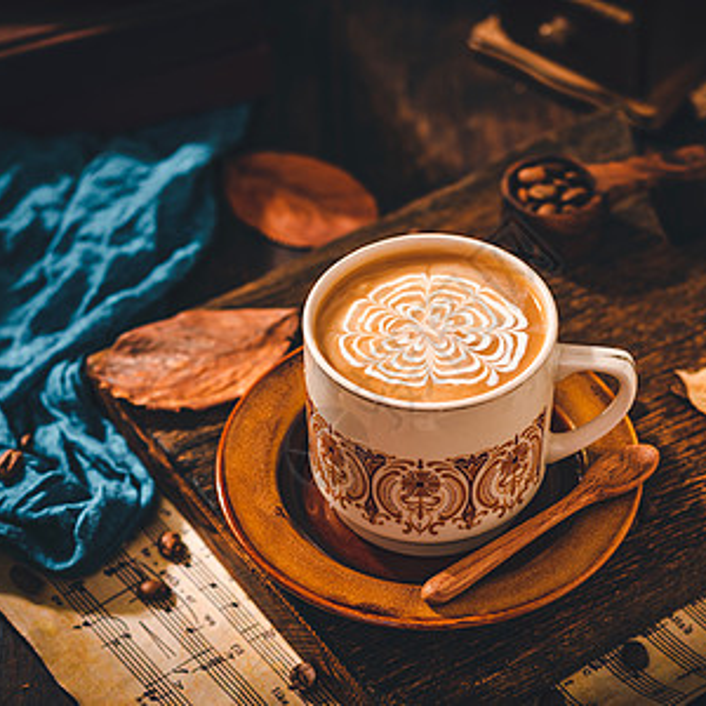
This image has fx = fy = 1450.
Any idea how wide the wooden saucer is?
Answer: roughly 5.3 inches
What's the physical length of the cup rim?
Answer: roughly 3.3 inches
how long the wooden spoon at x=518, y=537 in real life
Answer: roughly 3.7 inches
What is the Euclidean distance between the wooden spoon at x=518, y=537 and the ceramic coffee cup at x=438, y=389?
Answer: roughly 2.4 inches
